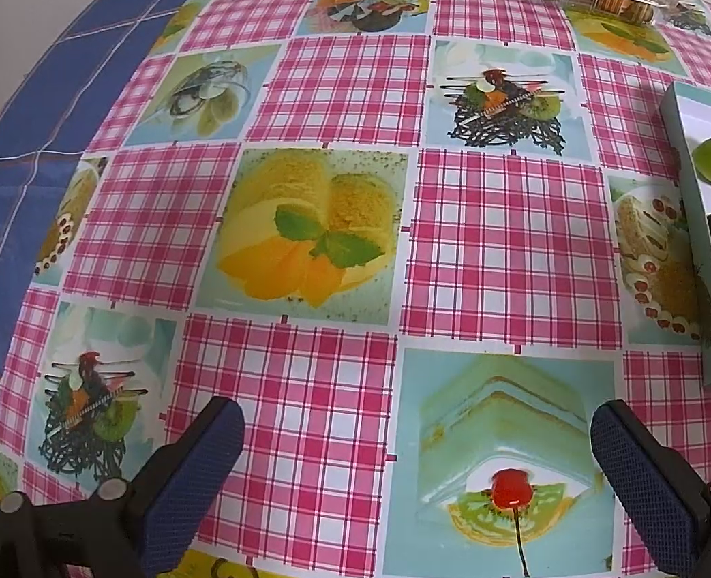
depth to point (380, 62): 29.1 cm
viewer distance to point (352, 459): 18.7 cm
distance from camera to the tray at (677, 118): 20.8 cm
